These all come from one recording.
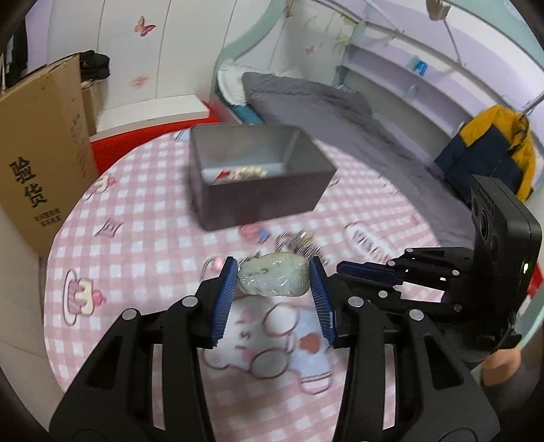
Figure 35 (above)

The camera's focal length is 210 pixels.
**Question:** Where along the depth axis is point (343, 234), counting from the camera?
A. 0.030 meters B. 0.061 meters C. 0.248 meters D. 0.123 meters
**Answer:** C

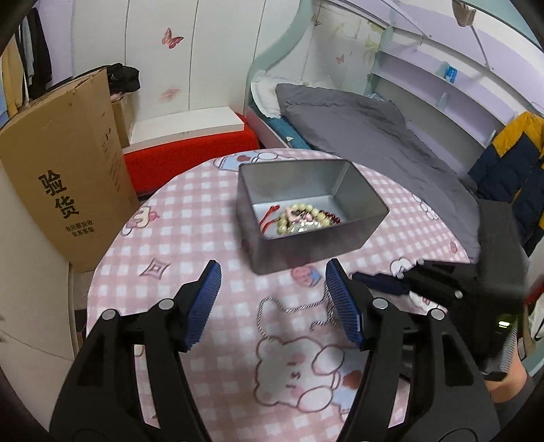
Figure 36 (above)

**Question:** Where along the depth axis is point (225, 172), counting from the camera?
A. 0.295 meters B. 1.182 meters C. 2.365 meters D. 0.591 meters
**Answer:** A

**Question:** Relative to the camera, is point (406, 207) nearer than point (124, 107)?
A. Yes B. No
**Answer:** A

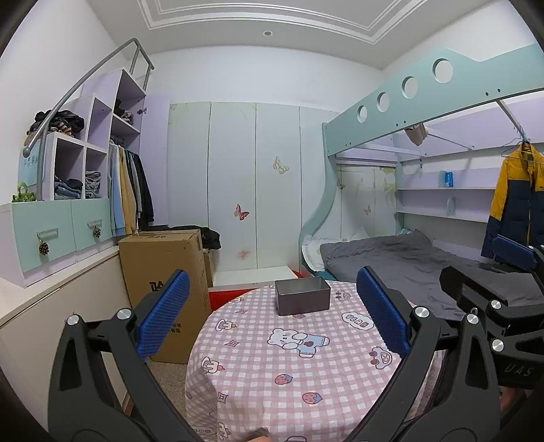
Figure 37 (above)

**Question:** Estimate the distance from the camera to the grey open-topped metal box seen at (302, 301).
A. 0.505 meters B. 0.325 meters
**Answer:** A

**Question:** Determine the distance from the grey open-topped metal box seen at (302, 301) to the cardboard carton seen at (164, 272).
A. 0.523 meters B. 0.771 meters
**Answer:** B

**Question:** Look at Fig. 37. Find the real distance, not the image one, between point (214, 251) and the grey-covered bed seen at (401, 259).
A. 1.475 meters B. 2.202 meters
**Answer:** A

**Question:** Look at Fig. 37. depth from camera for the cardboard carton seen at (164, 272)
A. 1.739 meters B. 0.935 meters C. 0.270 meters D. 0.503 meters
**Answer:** B

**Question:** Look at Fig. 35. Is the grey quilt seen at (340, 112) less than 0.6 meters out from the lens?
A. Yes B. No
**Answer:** B

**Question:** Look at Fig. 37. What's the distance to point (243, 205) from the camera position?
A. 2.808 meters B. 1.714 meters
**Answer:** B

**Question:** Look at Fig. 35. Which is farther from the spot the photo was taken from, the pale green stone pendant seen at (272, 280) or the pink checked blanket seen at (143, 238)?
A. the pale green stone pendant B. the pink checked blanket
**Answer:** B

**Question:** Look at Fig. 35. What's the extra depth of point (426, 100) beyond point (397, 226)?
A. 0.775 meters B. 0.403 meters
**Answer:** A

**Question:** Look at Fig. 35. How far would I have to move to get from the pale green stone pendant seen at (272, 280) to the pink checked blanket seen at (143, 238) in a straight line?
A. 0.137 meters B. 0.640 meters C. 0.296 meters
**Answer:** A

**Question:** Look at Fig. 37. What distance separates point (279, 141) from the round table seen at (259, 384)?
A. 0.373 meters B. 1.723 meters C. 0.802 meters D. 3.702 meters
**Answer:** B

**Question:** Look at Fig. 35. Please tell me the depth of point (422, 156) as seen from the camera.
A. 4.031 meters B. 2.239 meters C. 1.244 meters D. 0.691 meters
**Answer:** C

